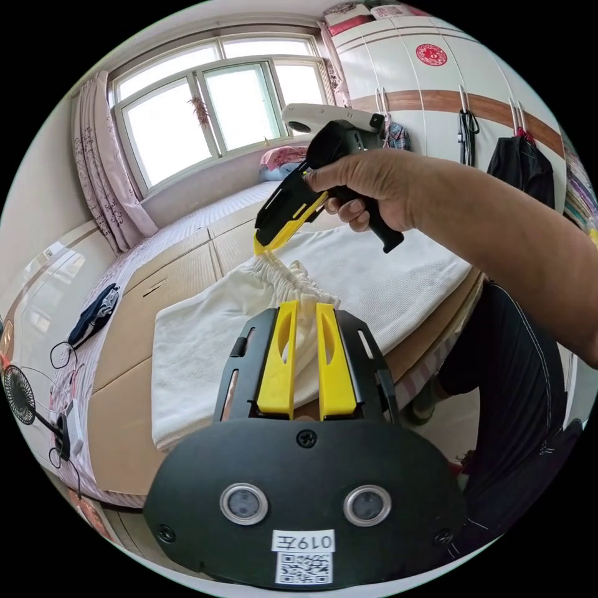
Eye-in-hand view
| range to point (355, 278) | 0.385 m |
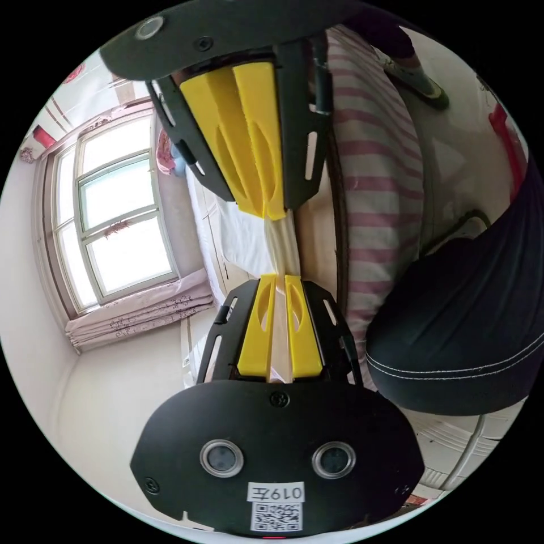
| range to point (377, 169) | 0.125 m |
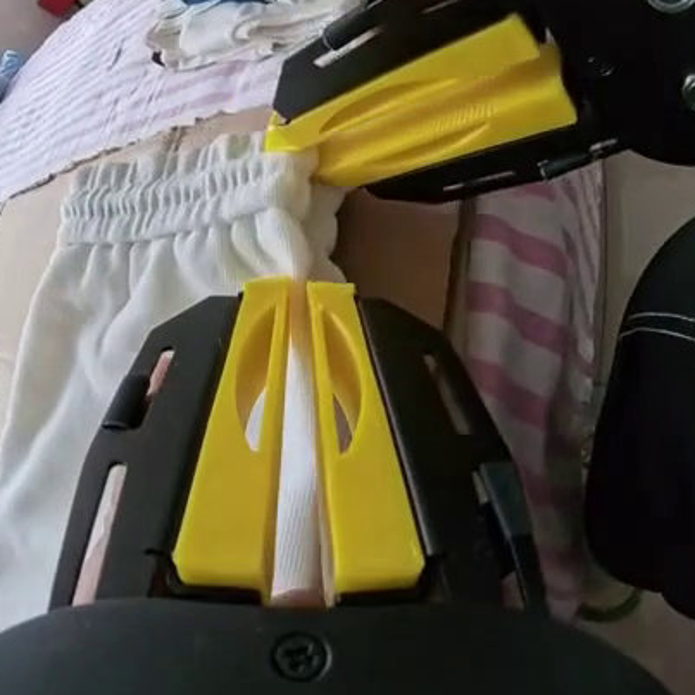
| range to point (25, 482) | 0.396 m |
